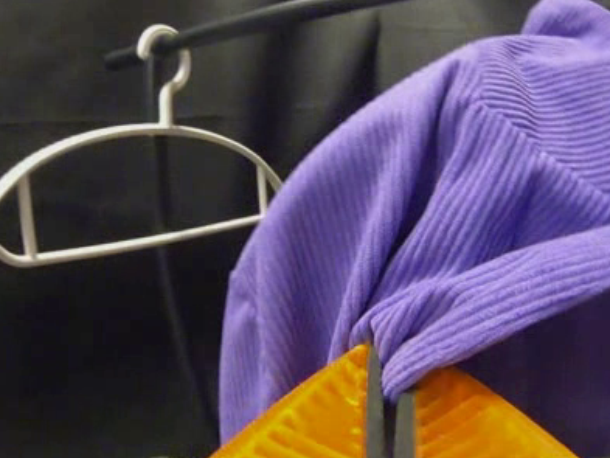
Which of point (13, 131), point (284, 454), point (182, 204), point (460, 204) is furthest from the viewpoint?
point (182, 204)

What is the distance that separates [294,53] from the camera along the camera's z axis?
0.712 meters

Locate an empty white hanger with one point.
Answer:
(112, 188)

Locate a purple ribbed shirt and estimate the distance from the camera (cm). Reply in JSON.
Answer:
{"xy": [578, 170], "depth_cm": 15.2}

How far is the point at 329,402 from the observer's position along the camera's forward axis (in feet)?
0.377

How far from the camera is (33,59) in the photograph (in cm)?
43.4

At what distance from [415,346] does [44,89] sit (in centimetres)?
47.8

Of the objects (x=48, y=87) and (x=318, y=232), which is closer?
(x=318, y=232)

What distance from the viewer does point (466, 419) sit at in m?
0.104

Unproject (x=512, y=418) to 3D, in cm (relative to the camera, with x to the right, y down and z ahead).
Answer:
(4.4, 5.2, 10.1)

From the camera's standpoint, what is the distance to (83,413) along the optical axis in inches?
21.27

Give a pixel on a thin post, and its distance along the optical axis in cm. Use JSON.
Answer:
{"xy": [171, 283], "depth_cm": 40.8}

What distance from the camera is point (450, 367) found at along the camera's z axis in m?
0.128

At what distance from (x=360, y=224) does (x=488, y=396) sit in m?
0.082

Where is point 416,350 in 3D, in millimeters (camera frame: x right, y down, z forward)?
(27, 37, 125)

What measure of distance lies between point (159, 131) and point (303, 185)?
0.792 feet

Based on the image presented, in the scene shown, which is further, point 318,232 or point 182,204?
point 182,204

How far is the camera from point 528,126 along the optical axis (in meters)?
0.158

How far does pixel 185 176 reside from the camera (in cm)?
59.3

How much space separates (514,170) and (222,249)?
0.531 metres
